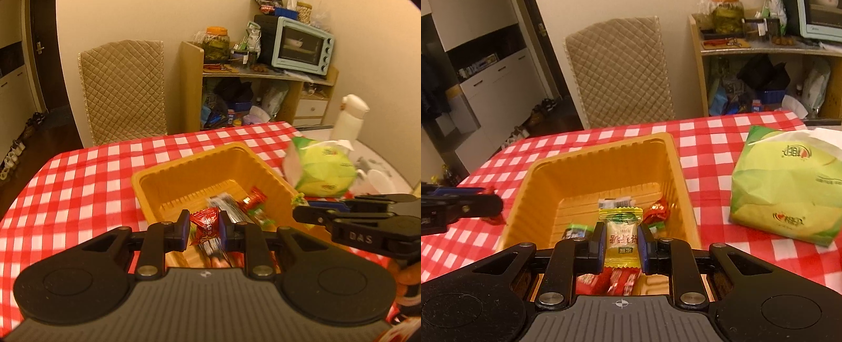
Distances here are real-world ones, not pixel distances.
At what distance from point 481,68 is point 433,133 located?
0.92 metres

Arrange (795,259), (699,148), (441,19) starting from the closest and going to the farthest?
1. (795,259)
2. (699,148)
3. (441,19)

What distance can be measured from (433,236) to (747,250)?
1.895 feet

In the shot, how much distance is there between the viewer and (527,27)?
2489 millimetres

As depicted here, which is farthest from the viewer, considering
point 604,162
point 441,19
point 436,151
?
point 436,151

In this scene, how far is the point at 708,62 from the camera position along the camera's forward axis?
101.1 centimetres

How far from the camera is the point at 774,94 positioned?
866 mm

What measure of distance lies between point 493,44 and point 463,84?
881mm

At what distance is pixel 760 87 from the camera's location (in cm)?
92.7

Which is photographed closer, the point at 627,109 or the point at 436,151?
the point at 627,109

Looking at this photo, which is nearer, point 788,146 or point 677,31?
point 788,146

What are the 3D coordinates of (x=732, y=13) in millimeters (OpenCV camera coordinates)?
(409, -628, 754)

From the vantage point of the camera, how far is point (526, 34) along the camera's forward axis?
2.52 metres

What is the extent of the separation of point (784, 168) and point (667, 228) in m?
0.15

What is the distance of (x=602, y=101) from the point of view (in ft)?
3.56

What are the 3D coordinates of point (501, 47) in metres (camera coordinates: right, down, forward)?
(-1.582, -1.521, 2.375)

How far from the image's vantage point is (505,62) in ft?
7.49

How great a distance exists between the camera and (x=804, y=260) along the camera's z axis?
19.7 centimetres

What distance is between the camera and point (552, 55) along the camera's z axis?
9.249 feet

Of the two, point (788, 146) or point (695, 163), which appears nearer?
point (788, 146)

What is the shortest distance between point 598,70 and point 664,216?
2.955ft

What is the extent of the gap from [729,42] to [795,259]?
75.7cm

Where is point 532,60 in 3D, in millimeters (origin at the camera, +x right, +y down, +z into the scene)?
(-1269, -1437, 2708)
